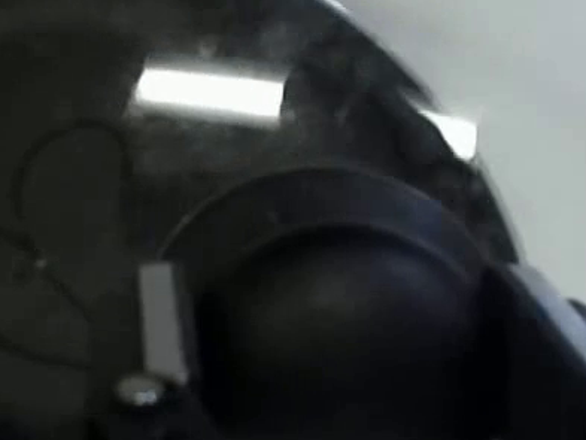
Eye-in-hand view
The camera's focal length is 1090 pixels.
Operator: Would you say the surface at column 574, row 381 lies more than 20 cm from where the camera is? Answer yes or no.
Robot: no
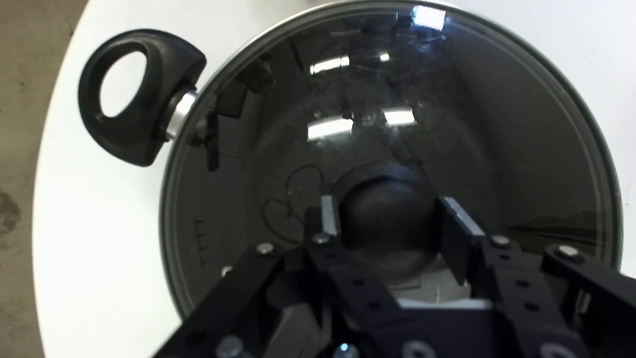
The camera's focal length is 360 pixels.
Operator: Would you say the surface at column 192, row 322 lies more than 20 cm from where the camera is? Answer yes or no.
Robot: no
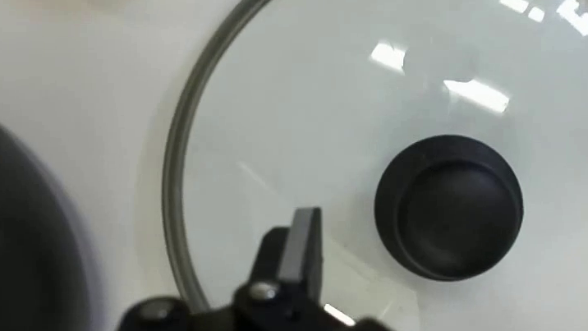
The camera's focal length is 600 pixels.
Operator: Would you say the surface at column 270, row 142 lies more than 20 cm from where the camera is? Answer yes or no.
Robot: yes
